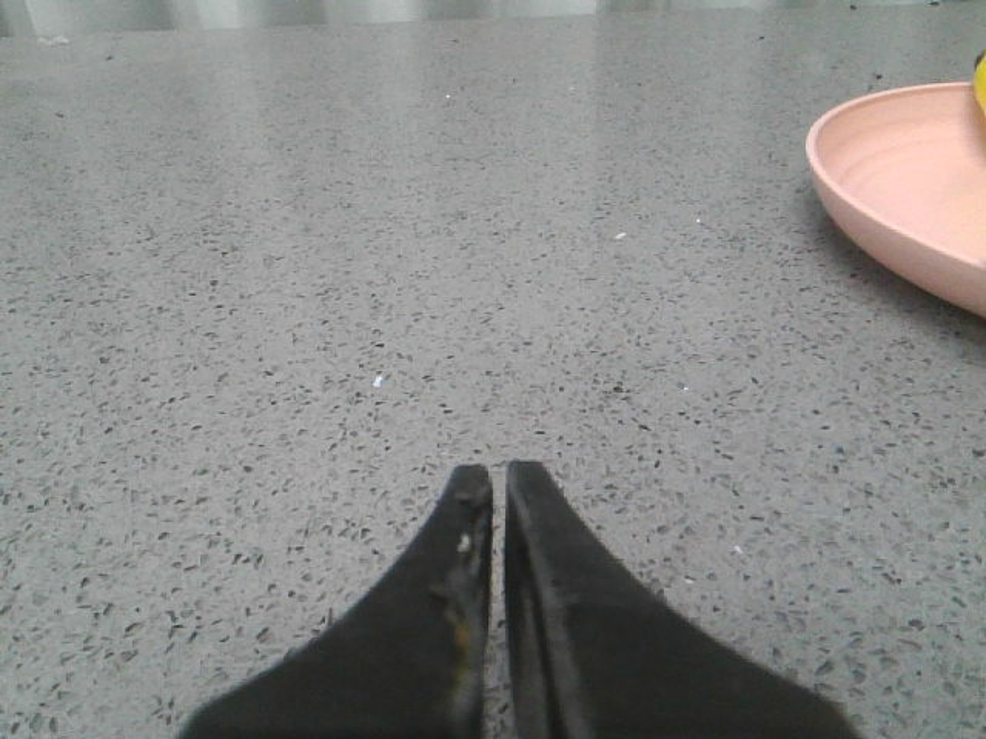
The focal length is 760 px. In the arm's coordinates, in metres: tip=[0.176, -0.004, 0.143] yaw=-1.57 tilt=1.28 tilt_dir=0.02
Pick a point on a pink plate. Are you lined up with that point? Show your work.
Pink plate: pixel (898, 154)
Where the gripper would land, going straight down: (490, 695)
Error right in the picture ~ 0.170 m
Error up in the picture ~ 0.232 m
Picture right, in the arm's axes = (cos(yaw), sin(yaw)) = (cos(-1.57), sin(-1.57)) = (0.001, -1.000)
Picture up, in the arm's axes = (-sin(yaw), cos(yaw)) = (1.000, 0.001)
Move = error right * picture right + error up * picture up = 0.170 * (0.001, -1.000) + 0.232 * (1.000, 0.001) = (0.232, -0.170) m
New position = tip + move = (0.176, -0.004) + (0.232, -0.170) = (0.408, -0.174) m
Distance to move = sqrt(0.232**2 + (-0.170)**2) = 0.288 m
Lined up (within 0.02 m)? 0.288 >= 0.02, so no
